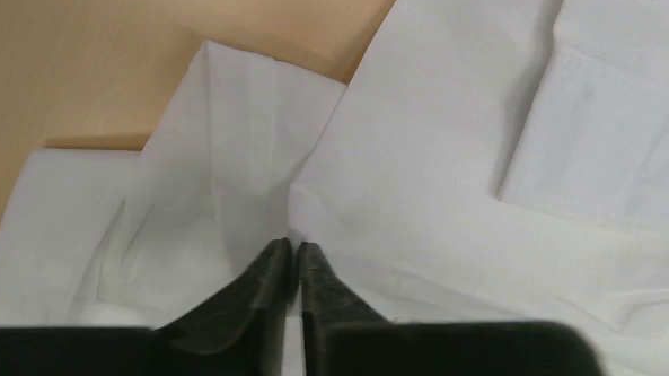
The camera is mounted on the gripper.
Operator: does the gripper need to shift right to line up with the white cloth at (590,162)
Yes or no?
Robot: yes
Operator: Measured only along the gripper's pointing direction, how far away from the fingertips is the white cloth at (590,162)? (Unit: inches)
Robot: 1.6
